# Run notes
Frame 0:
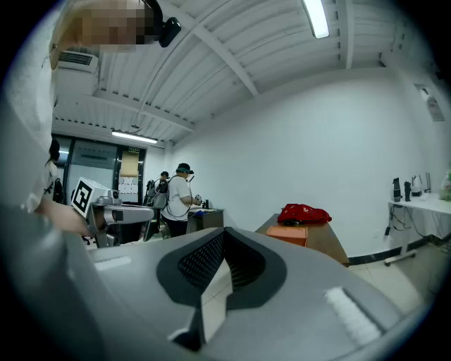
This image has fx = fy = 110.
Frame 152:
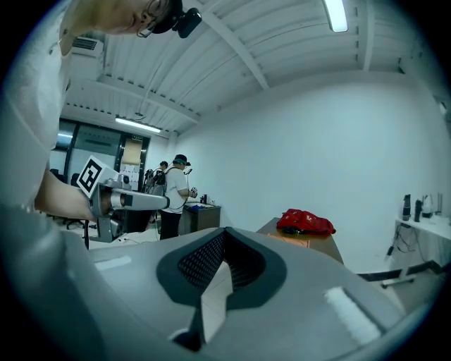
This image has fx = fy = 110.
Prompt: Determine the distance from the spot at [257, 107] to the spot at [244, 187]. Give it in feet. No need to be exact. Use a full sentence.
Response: The vector from the spot at [257, 107] to the spot at [244, 187] has a length of 4 feet.

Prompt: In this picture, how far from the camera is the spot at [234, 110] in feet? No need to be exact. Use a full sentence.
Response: The spot at [234, 110] sits 6 feet from the camera.

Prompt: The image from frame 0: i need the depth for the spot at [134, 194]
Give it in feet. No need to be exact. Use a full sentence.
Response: The camera is separated from the spot at [134, 194] by 9 feet.

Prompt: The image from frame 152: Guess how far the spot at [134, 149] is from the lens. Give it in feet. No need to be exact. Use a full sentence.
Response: Measured from the camera, the spot at [134, 149] is 9 feet away.

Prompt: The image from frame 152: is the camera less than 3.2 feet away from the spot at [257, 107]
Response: No

